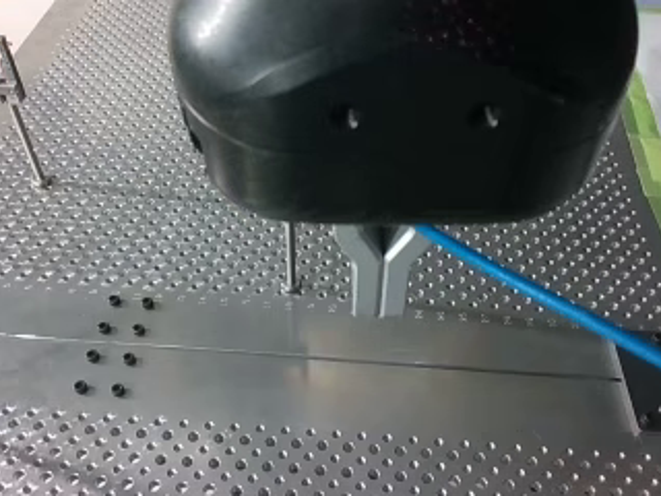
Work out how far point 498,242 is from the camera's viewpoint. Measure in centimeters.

Looks like 64.2 cm.

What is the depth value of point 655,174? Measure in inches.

I'd say 28.5 in.

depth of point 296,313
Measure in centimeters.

Its depth is about 57.0 cm.

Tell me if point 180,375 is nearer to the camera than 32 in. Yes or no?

yes

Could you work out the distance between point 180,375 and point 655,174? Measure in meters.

About 0.570 m.

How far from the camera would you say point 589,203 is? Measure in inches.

Somewhere near 27.0 in.

